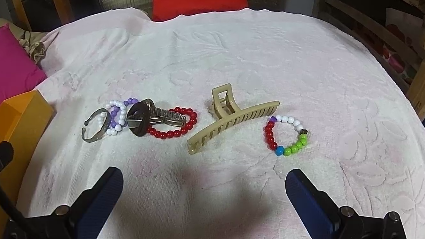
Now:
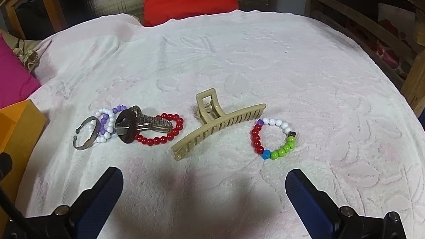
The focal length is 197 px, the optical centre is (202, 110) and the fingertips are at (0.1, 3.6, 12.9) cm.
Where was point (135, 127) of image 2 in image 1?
[148, 120]
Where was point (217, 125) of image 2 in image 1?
[232, 120]
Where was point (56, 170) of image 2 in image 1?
[63, 162]
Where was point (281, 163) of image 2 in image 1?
[294, 159]
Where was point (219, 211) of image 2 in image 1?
[233, 206]
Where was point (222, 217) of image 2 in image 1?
[236, 212]
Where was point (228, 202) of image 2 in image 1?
[243, 197]
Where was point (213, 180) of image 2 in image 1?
[227, 175]
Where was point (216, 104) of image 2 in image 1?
[231, 99]
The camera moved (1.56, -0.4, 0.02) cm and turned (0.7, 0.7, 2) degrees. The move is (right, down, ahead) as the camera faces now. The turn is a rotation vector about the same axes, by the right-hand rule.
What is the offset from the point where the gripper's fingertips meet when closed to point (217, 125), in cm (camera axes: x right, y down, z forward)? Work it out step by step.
In image 1: (232, 120)
Lens distortion: small
Corrected for the turn = (232, 120) rotated by (-0.7, -0.7, -2) degrees = (230, 121)
Parallax in x = 230 - 217 = 13 px
Pixels from centre = 230 - 202 = 28 px
Depth = (focal length · move right - pixels from centre · move ahead) / parallax = (197 · 1.56 - 28 · 0.02) / 13 = (307.32 - 0.56) / 13 = 306.76 / 13 = 23.6 cm
Right of the camera = (x - centre x) · depth / focal length = (217 - 202) · 23.6 / 197 = 1.8 cm
Down from the camera = (y - centre y) · depth / focal length = (125 - 110) · 23.6 / 197 = 1.8 cm
Offset = (right, down, depth) - fingertips = (1.8, 1.8, 23.6) - (0.1, 3.6, 12.9) = (1.7, -1.8, 10.7) cm
Would closing now pinch that exact spot? no
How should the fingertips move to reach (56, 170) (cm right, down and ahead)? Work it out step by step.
In image 1: (63, 162)
Lens distortion: too large to triangulate
Depth ≈ 23.5 cm
Right of the camera ≈ -22.8 cm
Down from the camera ≈ 9.3 cm
Offset = (right, down, depth) - fingertips = (-22.8, 9.3, 23.5) - (0.1, 3.6, 12.9) = (-22.9, 5.7, 10.6) cm
Would closing now pinch that exact spot? no
